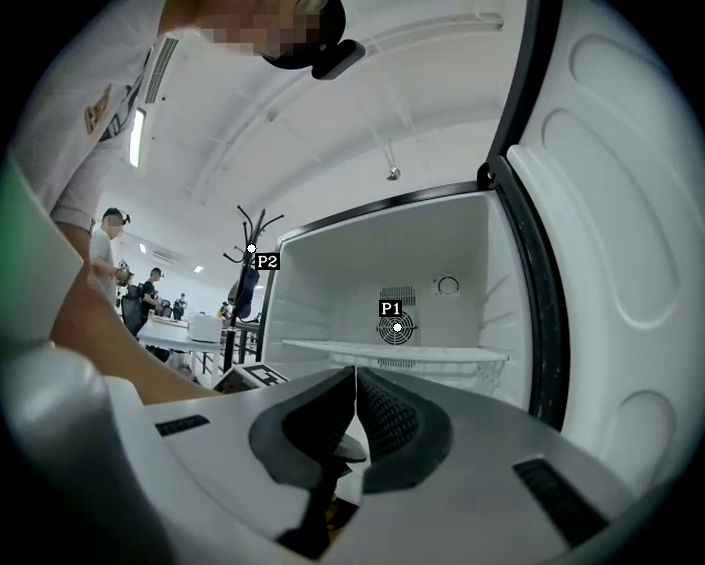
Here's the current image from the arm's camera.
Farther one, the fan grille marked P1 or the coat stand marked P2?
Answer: coat stand
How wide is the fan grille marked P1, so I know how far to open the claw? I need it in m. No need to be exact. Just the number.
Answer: 0.09
